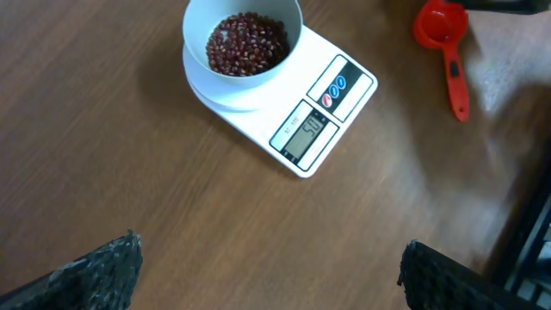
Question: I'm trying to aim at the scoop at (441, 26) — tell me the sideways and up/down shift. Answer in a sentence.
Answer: To center the scoop at (441, 26) on the tool axis, the gripper moves 8.4 inches to the right and 2.6 inches up.

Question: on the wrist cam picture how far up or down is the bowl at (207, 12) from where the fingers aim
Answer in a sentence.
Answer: Relative to where the jaws point in the wrist view, the bowl at (207, 12) is 3.1 inches up.

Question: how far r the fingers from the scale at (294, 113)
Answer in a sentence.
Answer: Measured from the fingertips, the scale at (294, 113) is 9.7 inches away.

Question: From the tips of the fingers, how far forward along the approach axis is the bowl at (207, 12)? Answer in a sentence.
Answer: The approach depth from the fingertips to the bowl at (207, 12) is about 10.8 inches.

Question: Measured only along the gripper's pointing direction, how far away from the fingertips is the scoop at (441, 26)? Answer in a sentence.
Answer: Depth-wise, along the approach, the scoop at (441, 26) lies in front of the fingers by 12.7 inches.

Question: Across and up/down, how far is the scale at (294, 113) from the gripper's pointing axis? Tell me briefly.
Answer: Go 0.8 inches to the right and 1.0 inches down.

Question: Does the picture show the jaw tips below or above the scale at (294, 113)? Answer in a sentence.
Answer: The jaw tips appear below the scale at (294, 113) in the picture.

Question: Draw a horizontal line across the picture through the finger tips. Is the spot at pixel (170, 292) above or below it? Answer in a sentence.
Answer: The spot at pixel (170, 292) appears below the finger tips in the picture.

